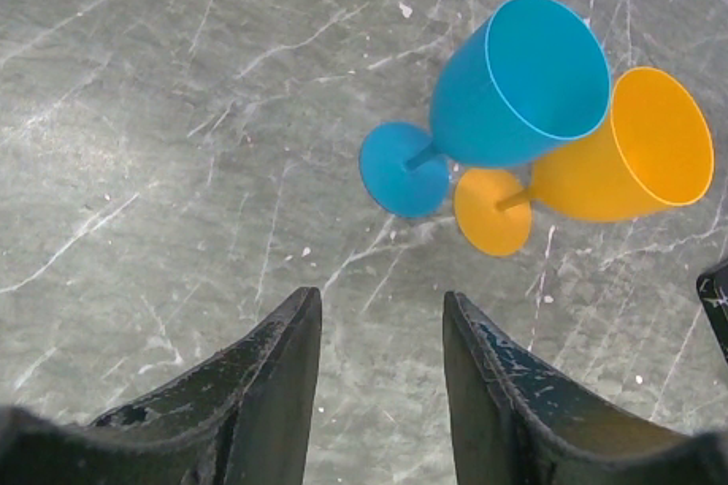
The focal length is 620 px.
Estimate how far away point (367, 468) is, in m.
0.395
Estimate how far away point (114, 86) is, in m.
0.380
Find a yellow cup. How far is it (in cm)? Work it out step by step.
Location: (647, 160)
Endpoints: (579, 218), (695, 103)
Apparent size = √((695 - 579)² + (218 - 103)²) = 163 px
Real size ≈ 9.7 cm
Distance from the camera = focal length × real size / apparent size = 620 × 9.7 / 163 = 36.9 cm
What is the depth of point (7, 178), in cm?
34.1
